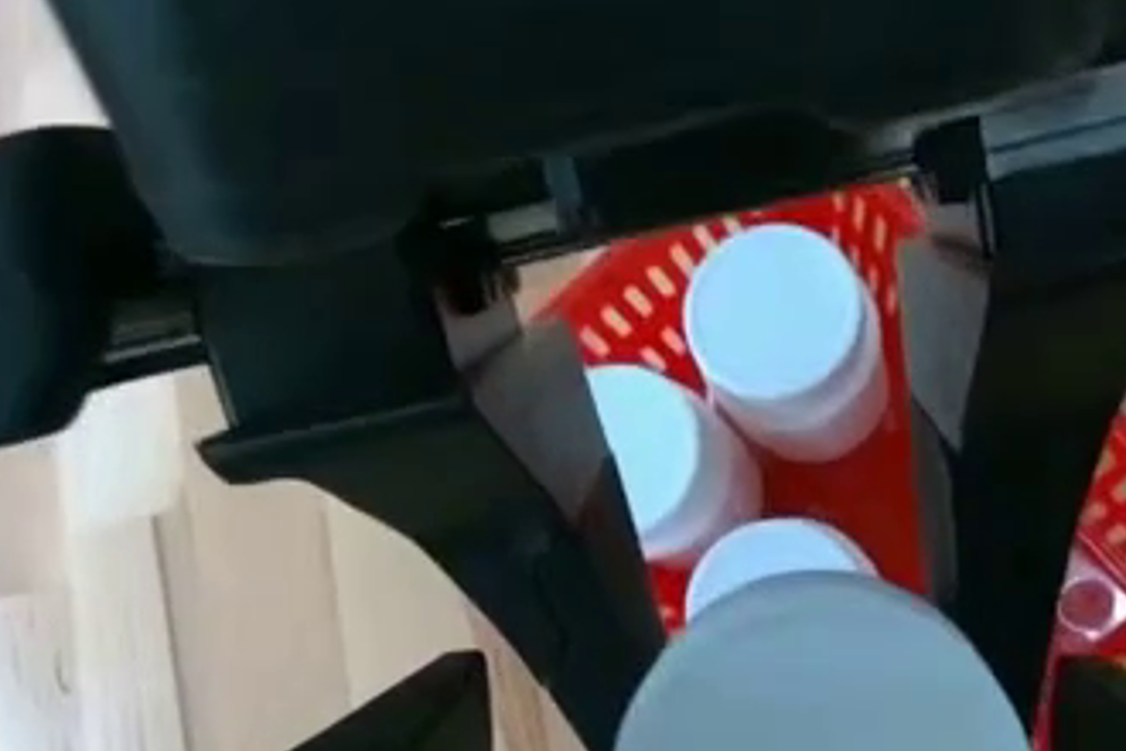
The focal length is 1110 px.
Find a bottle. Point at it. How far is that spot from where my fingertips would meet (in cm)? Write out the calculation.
Where the fingertips would meet: at (778, 702), depth ≈ 11.0 cm
Bottle: at (783, 329), depth ≈ 21.6 cm
Ahead = object depth - fingertip depth = 21.6 - 11.0 = 10.6 cm
Right of the fingertips ≈ 1.1 cm
Down from the fingertips ≈ -5.4 cm
Straight-line distance = √(ahead² + right² + down²) = √(10.6² + 1.1² + (-5.4)²) = 11.9 cm
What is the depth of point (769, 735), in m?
0.092
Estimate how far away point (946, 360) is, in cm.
11.4
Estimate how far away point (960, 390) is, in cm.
10.9
